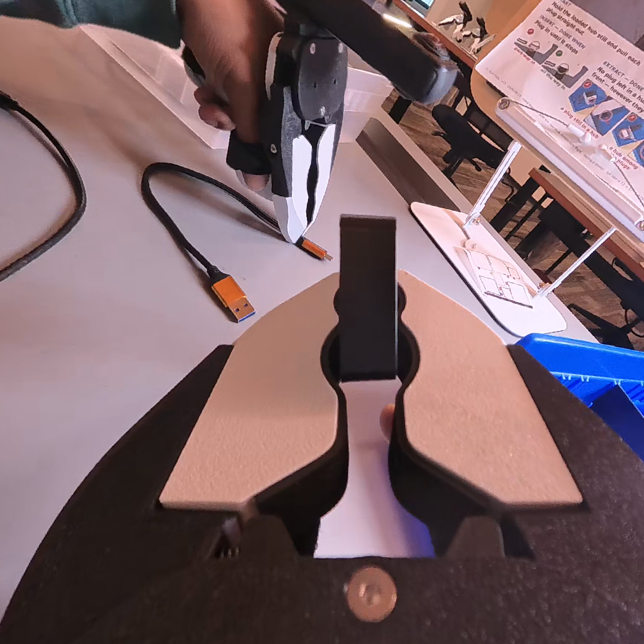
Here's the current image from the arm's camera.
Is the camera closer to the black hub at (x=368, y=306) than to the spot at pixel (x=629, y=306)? yep
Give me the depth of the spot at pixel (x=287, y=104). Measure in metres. Roughly 0.25 m from the viewpoint.
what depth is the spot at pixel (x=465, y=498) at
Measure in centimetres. 6 cm from the camera.
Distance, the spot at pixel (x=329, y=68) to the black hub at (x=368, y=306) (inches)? Approximately 10 in.
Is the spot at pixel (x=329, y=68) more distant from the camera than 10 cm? yep
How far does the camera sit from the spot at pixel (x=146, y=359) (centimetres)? The spot at pixel (x=146, y=359) sits about 22 cm away.
